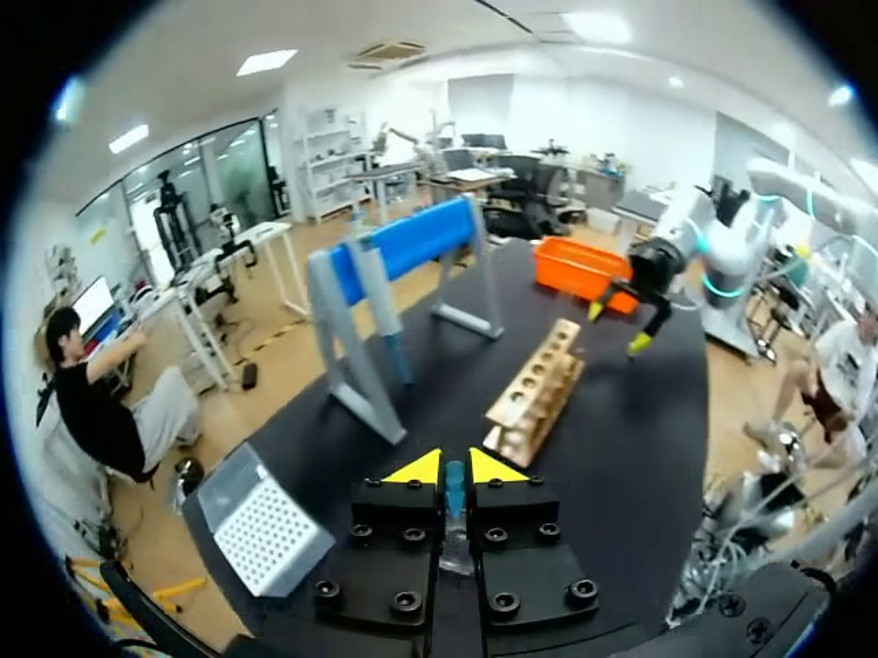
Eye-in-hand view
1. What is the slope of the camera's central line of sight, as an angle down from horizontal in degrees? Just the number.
39
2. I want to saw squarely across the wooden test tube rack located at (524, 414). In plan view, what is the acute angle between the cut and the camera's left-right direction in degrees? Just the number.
42
